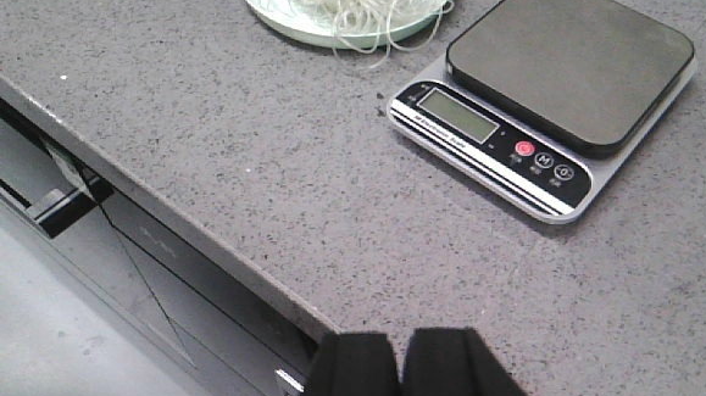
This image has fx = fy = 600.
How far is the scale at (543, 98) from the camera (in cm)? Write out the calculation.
Real span ≈ 14.1 cm
Edges: (472, 26), (629, 153)
Span in the image = √((629 - 472)² + (153 - 26)²) = 202 px
Depth = focal length · real span / span in the image = 600 · 14.1 / 202 = 41.9 cm
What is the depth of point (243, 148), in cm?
40.7
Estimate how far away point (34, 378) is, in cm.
120.2
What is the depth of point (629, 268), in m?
0.366
